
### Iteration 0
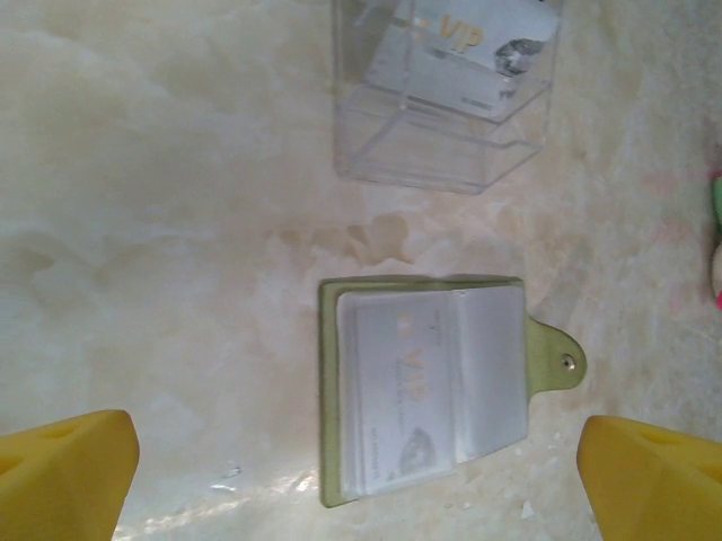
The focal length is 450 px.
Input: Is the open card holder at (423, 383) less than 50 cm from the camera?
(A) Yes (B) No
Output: (A) Yes
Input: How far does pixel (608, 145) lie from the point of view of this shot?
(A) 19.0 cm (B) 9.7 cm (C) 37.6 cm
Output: (C) 37.6 cm

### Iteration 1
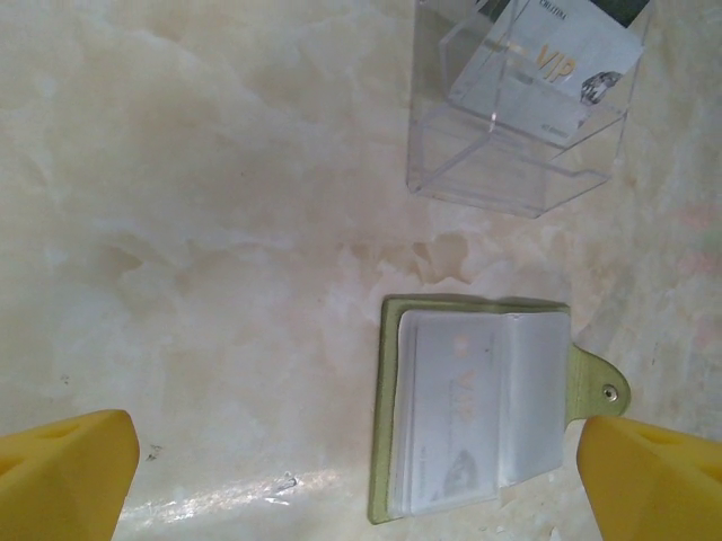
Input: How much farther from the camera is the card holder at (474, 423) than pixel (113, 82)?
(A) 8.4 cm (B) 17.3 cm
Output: (A) 8.4 cm
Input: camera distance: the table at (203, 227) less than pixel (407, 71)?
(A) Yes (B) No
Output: (A) Yes

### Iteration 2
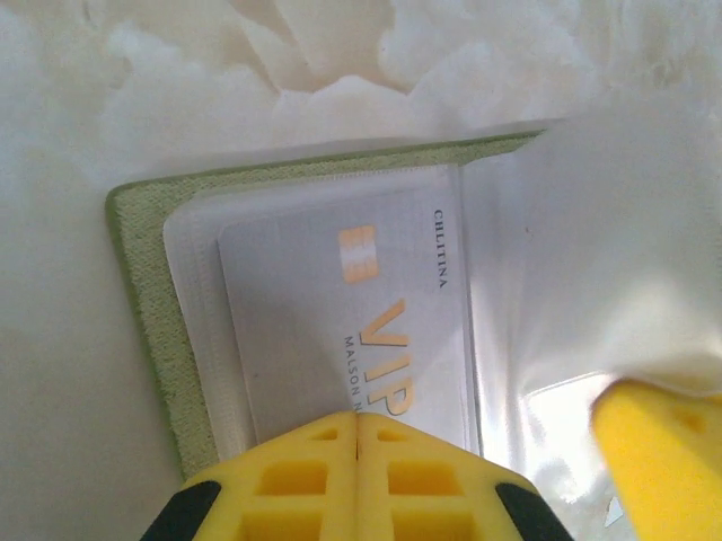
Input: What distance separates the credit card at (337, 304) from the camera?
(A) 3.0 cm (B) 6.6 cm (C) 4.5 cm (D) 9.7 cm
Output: (D) 9.7 cm
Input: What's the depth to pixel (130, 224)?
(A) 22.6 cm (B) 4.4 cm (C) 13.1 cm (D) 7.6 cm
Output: (D) 7.6 cm

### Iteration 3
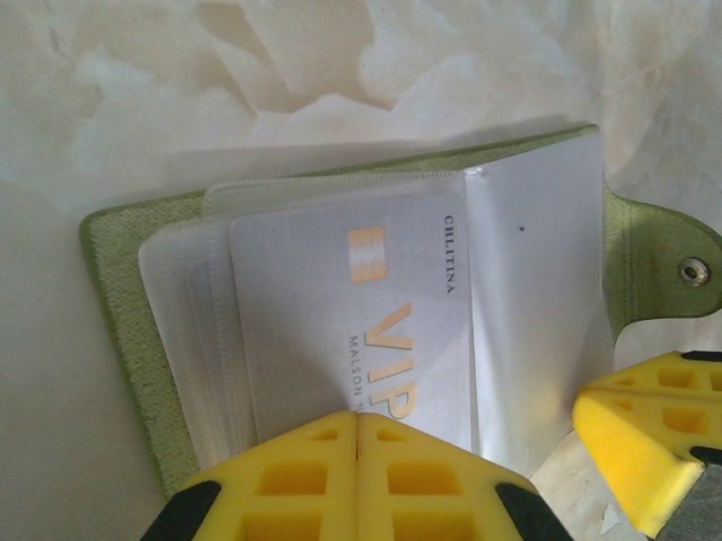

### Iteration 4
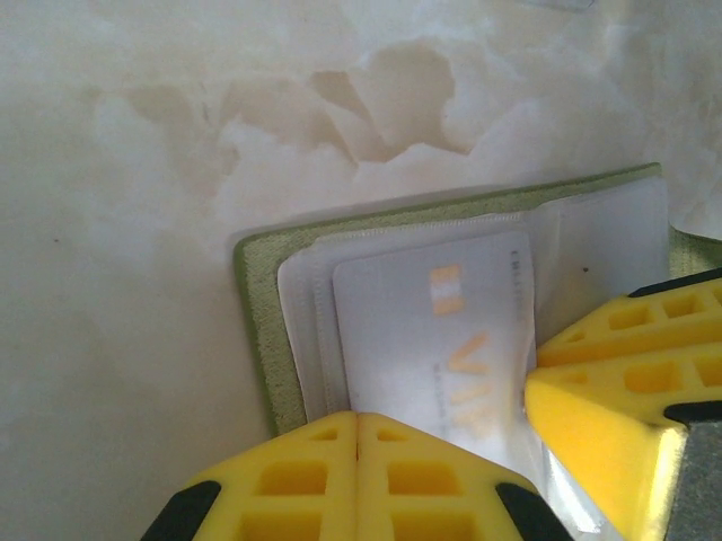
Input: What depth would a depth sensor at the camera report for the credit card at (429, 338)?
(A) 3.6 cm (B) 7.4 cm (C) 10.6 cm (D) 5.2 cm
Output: (C) 10.6 cm
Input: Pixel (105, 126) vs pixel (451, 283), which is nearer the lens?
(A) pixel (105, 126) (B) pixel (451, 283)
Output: (A) pixel (105, 126)
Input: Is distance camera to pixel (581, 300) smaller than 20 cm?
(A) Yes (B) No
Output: (A) Yes
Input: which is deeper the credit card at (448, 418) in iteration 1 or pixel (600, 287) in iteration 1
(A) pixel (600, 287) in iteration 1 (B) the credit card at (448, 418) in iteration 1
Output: (A) pixel (600, 287) in iteration 1
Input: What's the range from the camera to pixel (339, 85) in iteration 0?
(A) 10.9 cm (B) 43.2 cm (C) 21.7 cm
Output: (C) 21.7 cm
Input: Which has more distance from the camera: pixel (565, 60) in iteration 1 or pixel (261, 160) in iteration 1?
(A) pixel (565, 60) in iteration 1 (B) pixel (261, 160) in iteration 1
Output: (A) pixel (565, 60) in iteration 1
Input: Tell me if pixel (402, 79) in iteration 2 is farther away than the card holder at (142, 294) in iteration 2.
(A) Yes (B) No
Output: (A) Yes
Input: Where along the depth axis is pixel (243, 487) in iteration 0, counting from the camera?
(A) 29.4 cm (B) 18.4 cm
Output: (B) 18.4 cm
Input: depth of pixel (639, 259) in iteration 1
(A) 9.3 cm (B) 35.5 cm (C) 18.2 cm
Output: (B) 35.5 cm
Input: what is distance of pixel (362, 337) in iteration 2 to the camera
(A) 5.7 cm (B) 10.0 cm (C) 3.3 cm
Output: (B) 10.0 cm
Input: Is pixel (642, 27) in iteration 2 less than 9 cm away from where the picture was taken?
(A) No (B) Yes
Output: (A) No
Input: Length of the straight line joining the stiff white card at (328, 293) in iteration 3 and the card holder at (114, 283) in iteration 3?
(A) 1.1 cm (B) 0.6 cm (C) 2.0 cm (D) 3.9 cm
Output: (D) 3.9 cm
